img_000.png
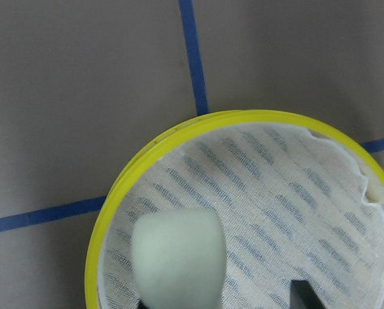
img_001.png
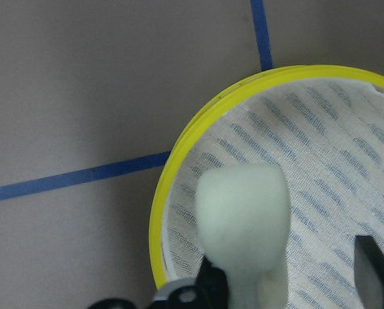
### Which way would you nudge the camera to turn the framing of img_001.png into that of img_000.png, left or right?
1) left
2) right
2)

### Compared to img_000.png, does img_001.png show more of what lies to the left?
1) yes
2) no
1)

